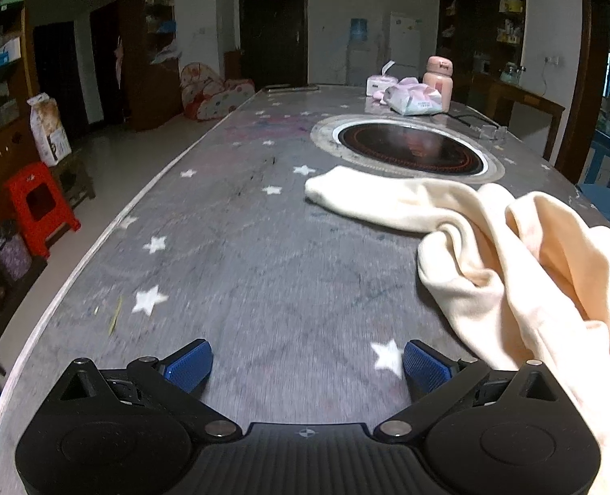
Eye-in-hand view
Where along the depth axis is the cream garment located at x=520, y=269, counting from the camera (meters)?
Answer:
Roughly 0.145 meters.
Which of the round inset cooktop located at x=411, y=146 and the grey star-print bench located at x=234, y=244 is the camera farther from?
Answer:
The round inset cooktop.
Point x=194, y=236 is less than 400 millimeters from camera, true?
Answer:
Yes.
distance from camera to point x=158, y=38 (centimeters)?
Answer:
Roughly 268.4 centimeters.
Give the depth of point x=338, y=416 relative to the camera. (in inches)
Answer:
Roughly 4.9 inches.
